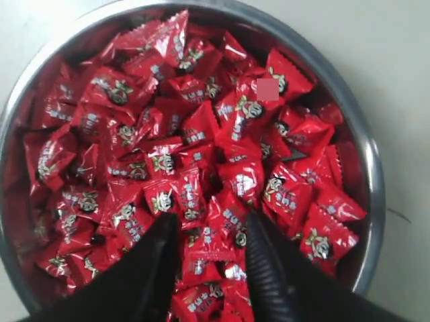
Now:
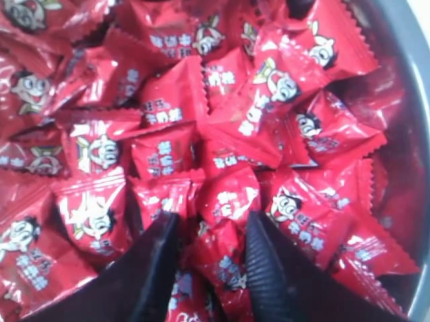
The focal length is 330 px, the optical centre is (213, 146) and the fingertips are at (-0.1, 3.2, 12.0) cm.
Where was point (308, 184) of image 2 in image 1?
[288, 169]
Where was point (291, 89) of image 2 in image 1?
[258, 110]
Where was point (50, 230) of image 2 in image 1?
[141, 208]
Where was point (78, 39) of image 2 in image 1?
[145, 104]
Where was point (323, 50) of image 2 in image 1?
[280, 82]
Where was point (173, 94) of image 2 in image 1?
[198, 124]
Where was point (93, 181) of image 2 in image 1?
[161, 180]
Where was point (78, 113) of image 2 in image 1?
[150, 142]
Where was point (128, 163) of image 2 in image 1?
[180, 167]
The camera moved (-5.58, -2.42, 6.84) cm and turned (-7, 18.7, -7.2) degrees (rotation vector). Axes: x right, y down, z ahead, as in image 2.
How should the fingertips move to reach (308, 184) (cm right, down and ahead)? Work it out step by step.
Same point in image 1: (288, 169)
Lens distortion: small
Without the rotation = (288, 169) rotated by (7, -18.7, 7.2) degrees = (178, 131)
Shift in x = 178 − 308 = -130 px
Pixels from centre = 178 − 213 = -35 px
Depth = (focal length × move right − pixels from centre × move ahead) ÷ shift = (330 × (-5.58) − (-35) × 6.84) ÷ (-130) = (-1841.4 − (-239.4)) ÷ (-130) = -1602 ÷ (-130) = 12.3 cm
Right of the camera = (x − centre x) × depth ÷ focal length = (308 − 213) × 12.3 ÷ 330 = 3.5 cm
Down from the camera = (y − centre y) × depth ÷ focal length = (184 − 146) × 12.3 ÷ 330 = 1.4 cm
Offset = (right, down, depth) − fingertips = (3.5, 1.4, 12.3) − (-0.1, 3.2, 12.0) = (3.6, -1.8, 0.3) cm
If I closed now, would that point be between the fingertips? maybe
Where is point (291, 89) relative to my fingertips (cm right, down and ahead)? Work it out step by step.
Same point in image 1: (258, 110)
Lens distortion: small
Without the rotation = (258, 110) rotated by (7, -18.7, 7.2) degrees = (156, 67)
Shift in x = 156 − 291 = -135 px
Pixels from centre = 156 − 213 = -57 px
Depth = (focal length × move right − pixels from centre × move ahead) ÷ shift = (330 × (-5.58) − (-57) × 6.84) ÷ (-135) = (-1841.4 − (-389.88)) ÷ (-135) = -1451.52 ÷ (-135) = 10.8 cm
Right of the camera = (x − centre x) × depth ÷ focal length = (291 − 213) × 10.8 ÷ 330 = 2.6 cm
Down from the camera = (y − centre y) × depth ÷ focal length = (89 − 146) × 10.8 ÷ 330 = -1.9 cm
Offset = (right, down, depth) − fingertips = (2.6, -1.9, 10.8) − (-0.1, 3.2, 12.0) = (2.7, -5.1, -1.2) cm
If I closed now, would that point be between the fingertips? no
